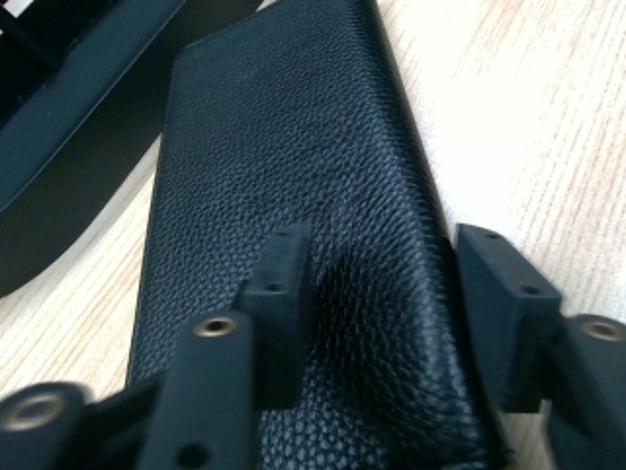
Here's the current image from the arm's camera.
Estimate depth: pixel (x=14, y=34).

Around 26.7cm

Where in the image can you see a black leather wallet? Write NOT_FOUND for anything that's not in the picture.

(x=290, y=177)

